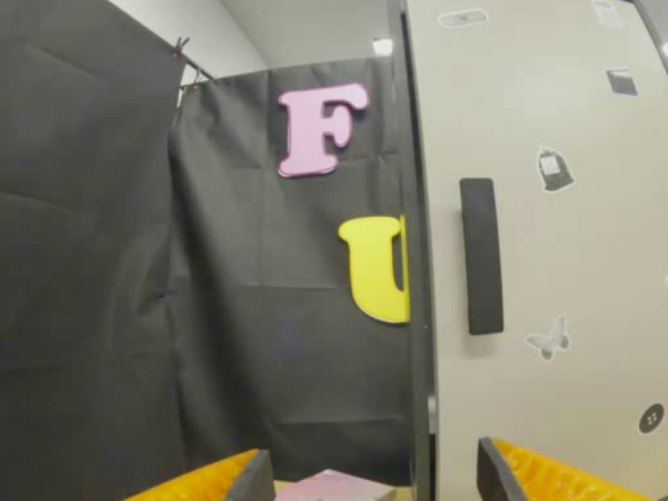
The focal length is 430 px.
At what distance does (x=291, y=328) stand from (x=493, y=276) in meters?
0.76

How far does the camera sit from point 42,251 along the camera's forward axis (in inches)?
29.95

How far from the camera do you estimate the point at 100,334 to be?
0.88 meters

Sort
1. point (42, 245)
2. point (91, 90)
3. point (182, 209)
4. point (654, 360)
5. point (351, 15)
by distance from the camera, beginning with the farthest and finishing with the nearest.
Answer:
point (351, 15)
point (182, 209)
point (91, 90)
point (42, 245)
point (654, 360)

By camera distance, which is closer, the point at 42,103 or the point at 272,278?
the point at 42,103

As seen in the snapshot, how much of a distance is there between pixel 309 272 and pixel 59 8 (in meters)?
1.11

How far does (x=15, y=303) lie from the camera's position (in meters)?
0.67

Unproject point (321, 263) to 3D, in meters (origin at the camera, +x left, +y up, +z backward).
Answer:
(0.034, -0.041, -1.135)

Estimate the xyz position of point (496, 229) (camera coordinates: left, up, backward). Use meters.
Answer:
(-0.171, 0.024, -0.419)

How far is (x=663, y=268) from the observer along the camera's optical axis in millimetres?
393

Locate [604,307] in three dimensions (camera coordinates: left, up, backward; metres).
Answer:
(-0.304, -0.078, -0.402)

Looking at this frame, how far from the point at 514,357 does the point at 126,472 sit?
95.2 centimetres

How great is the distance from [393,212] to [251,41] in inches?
106.18

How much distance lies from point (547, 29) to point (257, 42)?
3.10 metres

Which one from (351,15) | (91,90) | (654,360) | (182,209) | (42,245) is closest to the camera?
(654,360)

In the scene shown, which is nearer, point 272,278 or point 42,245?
point 42,245

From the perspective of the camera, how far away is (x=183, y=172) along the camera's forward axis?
1254 mm

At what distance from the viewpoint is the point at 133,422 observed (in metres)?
0.89

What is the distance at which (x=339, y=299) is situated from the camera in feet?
3.58

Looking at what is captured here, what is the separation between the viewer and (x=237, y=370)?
3.554 feet

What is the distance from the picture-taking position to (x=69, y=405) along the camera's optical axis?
732 mm

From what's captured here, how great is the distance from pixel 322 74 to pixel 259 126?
312 mm

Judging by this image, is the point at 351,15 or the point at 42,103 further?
the point at 351,15
